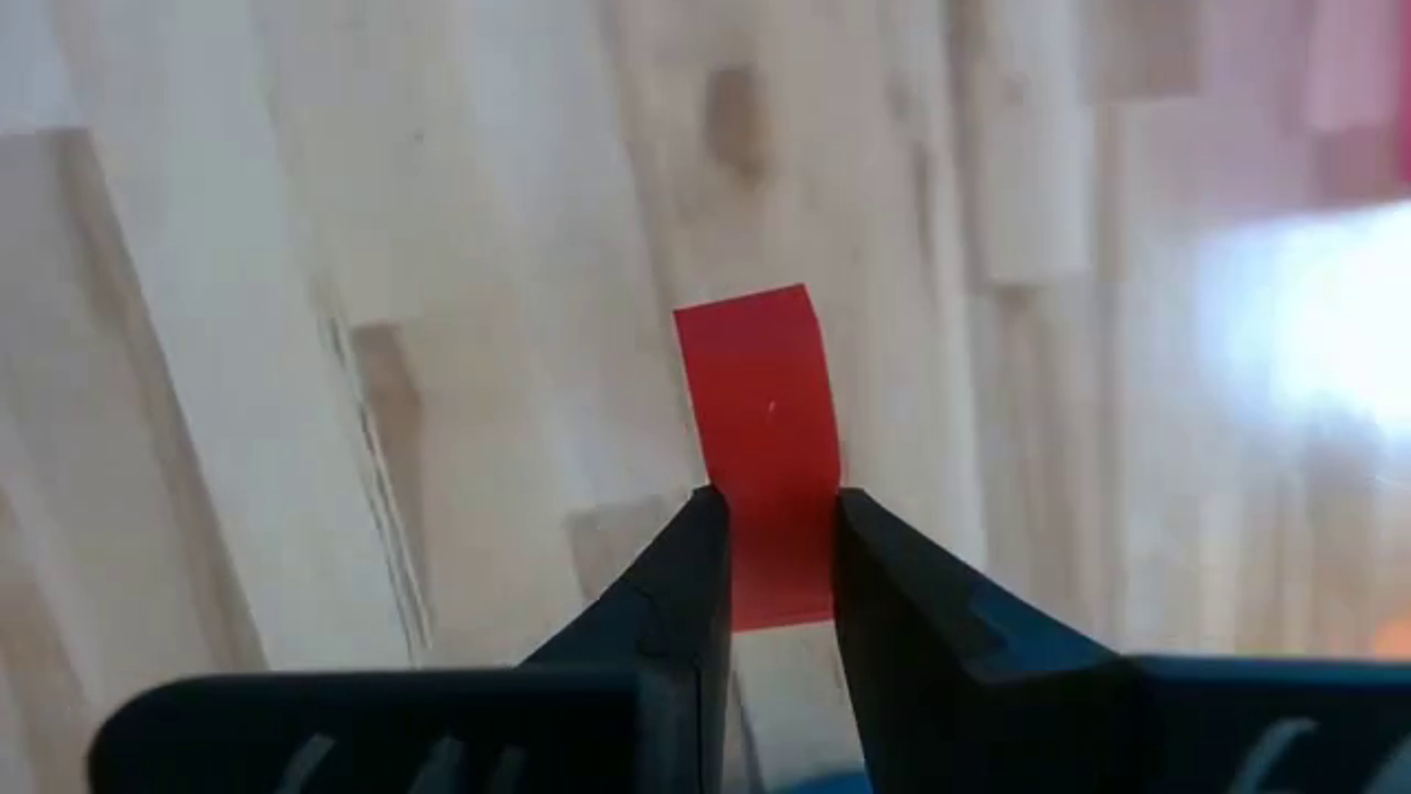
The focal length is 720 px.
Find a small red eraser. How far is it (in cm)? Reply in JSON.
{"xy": [752, 338], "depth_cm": 9.2}
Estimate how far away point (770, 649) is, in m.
0.23
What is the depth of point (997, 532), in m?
0.24
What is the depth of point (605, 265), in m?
0.19
